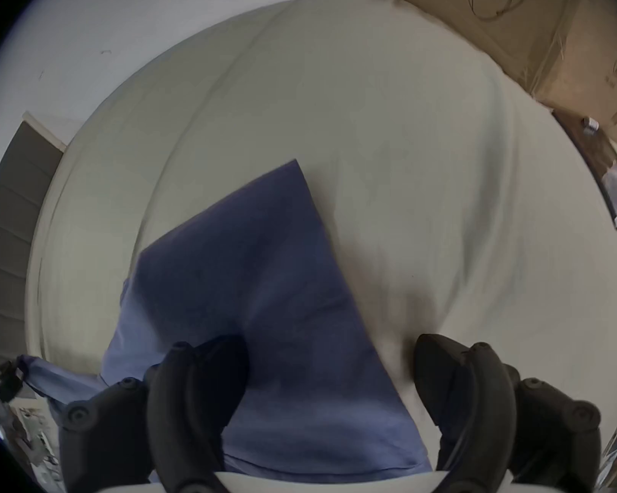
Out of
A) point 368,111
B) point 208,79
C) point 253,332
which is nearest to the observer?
point 253,332

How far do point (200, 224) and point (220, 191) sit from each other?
0.082 feet

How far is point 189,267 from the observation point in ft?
0.406

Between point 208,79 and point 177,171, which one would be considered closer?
point 177,171

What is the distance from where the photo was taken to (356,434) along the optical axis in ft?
0.272

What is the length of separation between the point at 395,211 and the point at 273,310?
8.4 centimetres

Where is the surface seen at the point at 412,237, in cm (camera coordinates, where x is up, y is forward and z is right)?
(0.5, 10.2, 5.3)

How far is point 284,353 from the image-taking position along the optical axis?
0.343 feet

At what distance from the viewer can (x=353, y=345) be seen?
0.095 m

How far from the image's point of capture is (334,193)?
117 mm

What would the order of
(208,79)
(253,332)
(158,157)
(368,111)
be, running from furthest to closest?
1. (208,79)
2. (158,157)
3. (368,111)
4. (253,332)

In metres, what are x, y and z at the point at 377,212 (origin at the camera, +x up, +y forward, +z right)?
(0.018, 0.109, 0.037)

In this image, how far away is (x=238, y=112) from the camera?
0.156 m

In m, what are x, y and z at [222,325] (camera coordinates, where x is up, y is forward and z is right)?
(-0.045, 0.114, -0.050)

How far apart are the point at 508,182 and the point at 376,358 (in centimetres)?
14.1

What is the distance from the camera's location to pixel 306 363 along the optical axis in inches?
3.98

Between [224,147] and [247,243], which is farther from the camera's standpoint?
[224,147]

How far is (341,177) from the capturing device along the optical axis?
119mm

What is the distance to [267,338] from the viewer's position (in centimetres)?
10.8

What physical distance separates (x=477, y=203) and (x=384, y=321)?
0.291 feet

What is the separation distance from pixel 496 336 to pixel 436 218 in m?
0.075

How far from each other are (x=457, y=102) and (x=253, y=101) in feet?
0.572

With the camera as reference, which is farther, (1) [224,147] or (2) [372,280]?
(1) [224,147]
